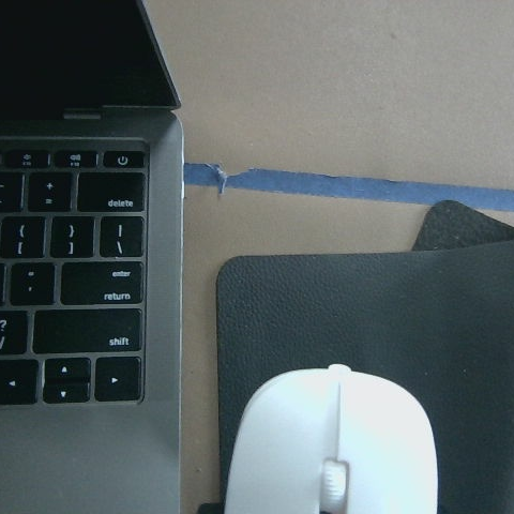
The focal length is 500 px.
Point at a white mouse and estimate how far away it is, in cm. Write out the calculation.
Position in the image: (335, 439)
Edges: (237, 439), (433, 439)
Apparent size = 433 - 237 = 196 px
Physical size ≈ 5.4 cm
Depth = focal length * physical size / apparent size = 500 * 5.4 / 196 = 13.8 cm
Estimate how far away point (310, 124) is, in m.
0.223
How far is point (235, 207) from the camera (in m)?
0.215
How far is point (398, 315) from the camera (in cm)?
21.2
